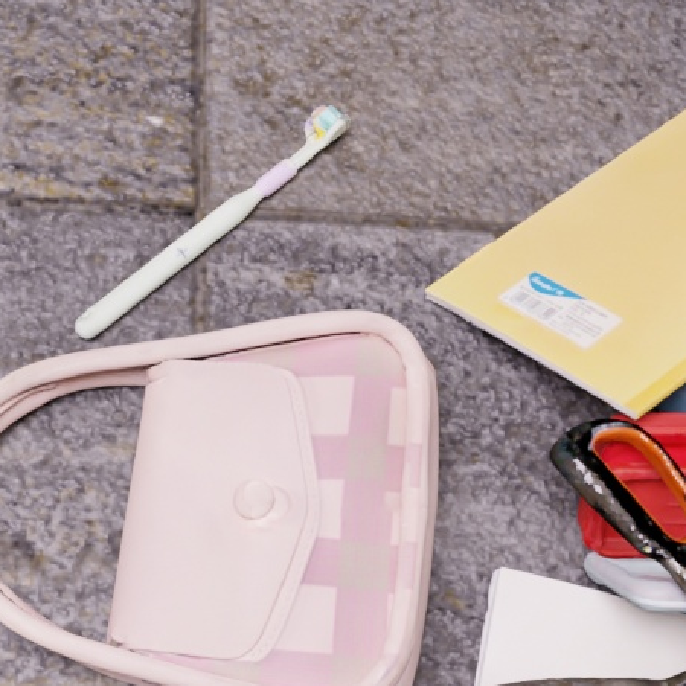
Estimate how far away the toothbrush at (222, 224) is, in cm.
73.1
